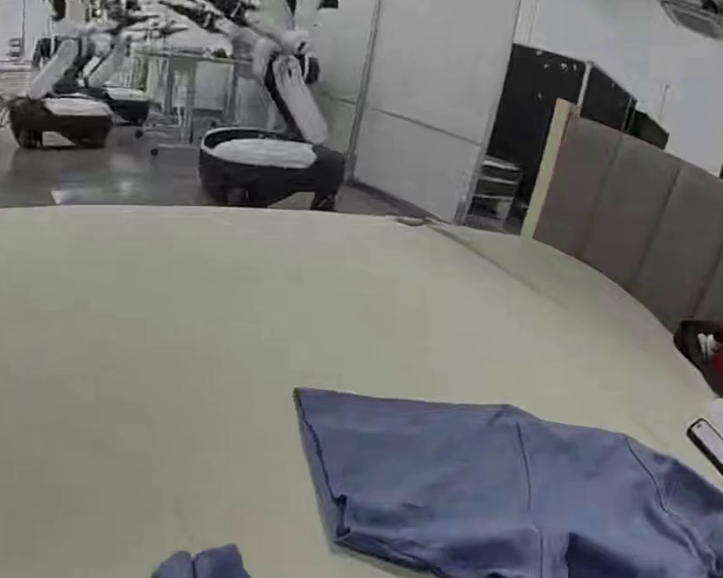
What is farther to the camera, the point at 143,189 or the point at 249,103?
the point at 249,103

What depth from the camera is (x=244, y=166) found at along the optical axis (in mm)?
2285

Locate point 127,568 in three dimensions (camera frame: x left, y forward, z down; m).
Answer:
(0.116, 0.211, 0.147)

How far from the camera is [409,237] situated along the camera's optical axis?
3.220 feet

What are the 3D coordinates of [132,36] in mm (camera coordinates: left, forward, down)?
(1801, 3884, -2375)

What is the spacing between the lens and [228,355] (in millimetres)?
430

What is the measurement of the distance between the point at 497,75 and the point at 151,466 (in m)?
2.86

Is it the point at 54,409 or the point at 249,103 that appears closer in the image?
the point at 54,409

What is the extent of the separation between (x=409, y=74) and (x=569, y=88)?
171.9 cm

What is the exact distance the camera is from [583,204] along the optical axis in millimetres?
1208

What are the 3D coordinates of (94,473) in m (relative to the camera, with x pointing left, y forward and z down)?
(0.161, 0.261, 0.113)

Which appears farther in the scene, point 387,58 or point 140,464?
point 387,58

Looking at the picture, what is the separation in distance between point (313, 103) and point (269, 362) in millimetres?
2277

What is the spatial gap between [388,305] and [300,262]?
0.460 feet

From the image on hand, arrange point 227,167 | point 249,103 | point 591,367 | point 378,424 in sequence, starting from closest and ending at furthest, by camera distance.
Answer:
point 378,424, point 591,367, point 227,167, point 249,103

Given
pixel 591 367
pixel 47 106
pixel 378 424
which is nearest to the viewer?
pixel 378 424

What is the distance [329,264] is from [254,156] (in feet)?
5.72

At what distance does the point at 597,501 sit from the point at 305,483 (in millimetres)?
264

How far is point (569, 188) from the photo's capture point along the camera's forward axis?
1.24m

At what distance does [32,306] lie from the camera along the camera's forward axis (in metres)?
0.41

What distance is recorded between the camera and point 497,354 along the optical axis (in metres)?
0.61

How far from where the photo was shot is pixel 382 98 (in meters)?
3.24

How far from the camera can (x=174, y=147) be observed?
3498 millimetres
